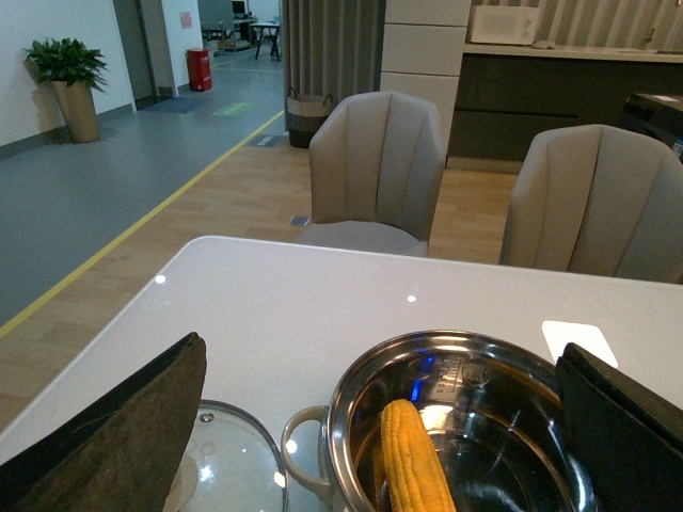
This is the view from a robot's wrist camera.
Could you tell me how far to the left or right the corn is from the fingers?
Right by 4.8cm

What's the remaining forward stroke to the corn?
12.6cm

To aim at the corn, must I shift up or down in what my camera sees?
Down

